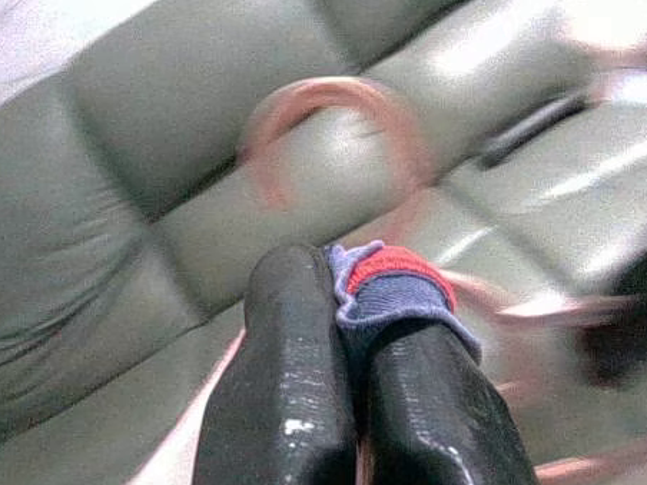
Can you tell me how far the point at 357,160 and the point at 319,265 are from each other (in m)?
0.962

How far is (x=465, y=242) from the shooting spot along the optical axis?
0.872 meters

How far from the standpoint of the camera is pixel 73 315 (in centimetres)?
101.9

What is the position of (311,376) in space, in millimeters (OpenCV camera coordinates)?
(-1, 15, 63)

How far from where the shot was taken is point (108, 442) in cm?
86.7

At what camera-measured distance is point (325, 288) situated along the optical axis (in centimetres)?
8.0

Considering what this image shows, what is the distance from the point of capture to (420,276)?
7.9cm

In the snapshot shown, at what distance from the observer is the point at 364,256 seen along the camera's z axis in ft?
0.284

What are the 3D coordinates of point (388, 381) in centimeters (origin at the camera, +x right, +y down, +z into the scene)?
(0.7, 1.5, 6.4)

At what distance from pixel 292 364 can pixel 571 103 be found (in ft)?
3.311

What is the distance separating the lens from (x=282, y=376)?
0.206ft

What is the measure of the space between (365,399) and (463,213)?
88.9cm

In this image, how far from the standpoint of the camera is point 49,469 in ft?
2.889

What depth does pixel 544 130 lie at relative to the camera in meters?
0.962

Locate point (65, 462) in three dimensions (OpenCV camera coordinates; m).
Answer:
(-0.403, 0.344, 0.879)
